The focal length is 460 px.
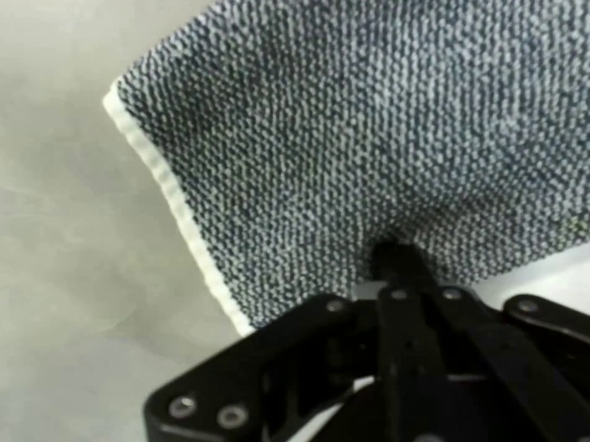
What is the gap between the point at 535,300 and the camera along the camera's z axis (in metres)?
0.12

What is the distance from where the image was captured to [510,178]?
5.98 inches

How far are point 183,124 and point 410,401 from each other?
12.4 centimetres

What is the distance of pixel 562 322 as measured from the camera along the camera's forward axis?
4.31 inches

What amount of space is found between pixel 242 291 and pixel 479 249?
0.09 m

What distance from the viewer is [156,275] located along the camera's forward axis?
0.722 feet

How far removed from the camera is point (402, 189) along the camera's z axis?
0.511ft

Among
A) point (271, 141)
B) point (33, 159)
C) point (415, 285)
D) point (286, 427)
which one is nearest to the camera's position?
point (286, 427)

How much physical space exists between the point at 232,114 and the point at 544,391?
126 mm

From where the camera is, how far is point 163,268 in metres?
0.22

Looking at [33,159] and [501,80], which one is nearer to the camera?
[501,80]

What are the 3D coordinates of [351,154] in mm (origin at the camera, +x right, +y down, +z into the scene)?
(19, -23, 156)

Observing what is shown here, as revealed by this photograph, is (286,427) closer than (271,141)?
Yes

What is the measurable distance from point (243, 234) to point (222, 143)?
0.04 m

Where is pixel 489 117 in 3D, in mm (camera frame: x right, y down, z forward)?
(64, -34, 146)

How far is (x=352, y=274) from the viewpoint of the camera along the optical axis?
169 mm

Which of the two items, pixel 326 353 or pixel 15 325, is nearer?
pixel 326 353

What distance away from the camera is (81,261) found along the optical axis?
22.5 cm

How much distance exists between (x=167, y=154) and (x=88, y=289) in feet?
0.33

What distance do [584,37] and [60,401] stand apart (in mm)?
289

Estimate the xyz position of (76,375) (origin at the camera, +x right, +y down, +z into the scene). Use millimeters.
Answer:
(-114, 81, 245)

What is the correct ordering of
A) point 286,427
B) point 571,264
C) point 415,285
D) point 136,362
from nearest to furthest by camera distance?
point 286,427 < point 415,285 < point 571,264 < point 136,362

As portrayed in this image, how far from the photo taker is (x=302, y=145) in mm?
159
